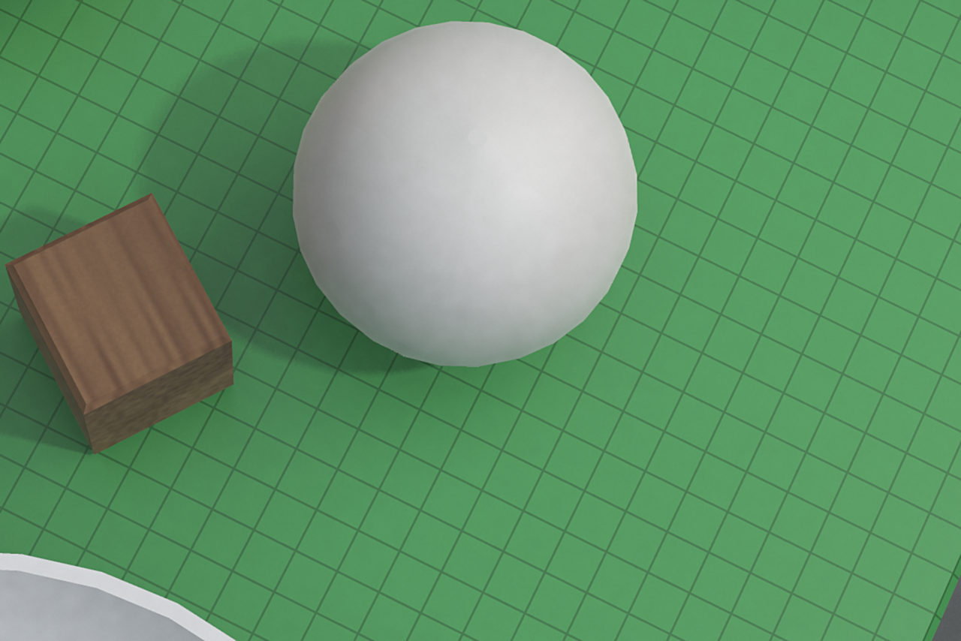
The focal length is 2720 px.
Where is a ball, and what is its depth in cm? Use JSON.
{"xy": [464, 194], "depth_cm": 49.3}
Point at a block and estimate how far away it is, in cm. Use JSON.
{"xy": [122, 323], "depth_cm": 51.1}
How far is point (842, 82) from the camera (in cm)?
57.4
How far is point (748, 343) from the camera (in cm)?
55.7
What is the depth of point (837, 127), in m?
0.571
